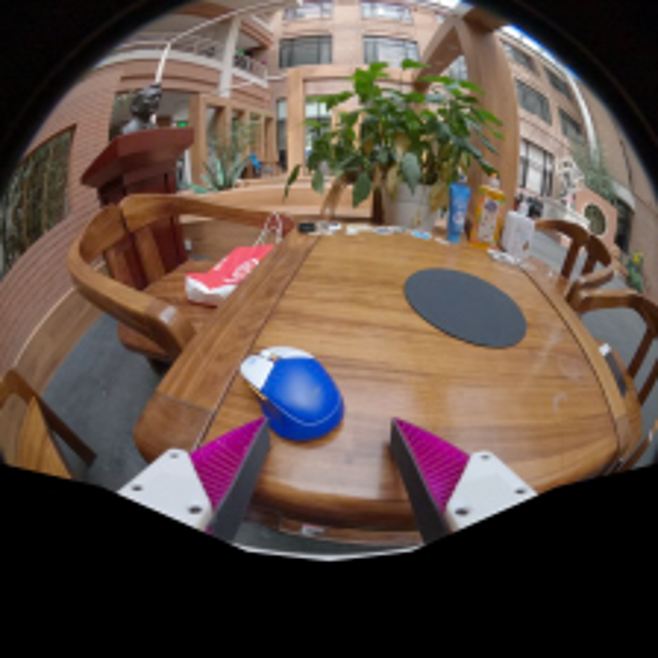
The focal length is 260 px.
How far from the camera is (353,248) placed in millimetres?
515

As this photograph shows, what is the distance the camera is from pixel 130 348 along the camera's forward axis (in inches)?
21.51

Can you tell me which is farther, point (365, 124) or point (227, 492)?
point (365, 124)

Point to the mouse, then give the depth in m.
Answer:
(301, 395), 0.191 m

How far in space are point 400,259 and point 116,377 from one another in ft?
4.268

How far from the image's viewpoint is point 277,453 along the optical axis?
7.19 inches

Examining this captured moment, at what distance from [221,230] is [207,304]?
1441 mm

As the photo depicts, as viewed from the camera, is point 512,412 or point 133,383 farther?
point 133,383

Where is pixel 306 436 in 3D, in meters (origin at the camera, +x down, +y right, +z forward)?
(0.083, -0.017, 0.185)

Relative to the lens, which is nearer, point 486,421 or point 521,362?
point 486,421

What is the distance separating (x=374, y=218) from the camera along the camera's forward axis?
1320mm

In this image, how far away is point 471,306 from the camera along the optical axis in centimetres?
34.6

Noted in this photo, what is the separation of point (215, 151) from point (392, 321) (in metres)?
6.365

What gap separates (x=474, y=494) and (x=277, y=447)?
0.156 m

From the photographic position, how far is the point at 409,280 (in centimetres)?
40.3

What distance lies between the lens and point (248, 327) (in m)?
0.304

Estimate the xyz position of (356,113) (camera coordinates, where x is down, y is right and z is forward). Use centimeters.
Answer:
(-97.6, 12.4, 84.7)

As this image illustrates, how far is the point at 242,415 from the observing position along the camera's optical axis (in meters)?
0.209
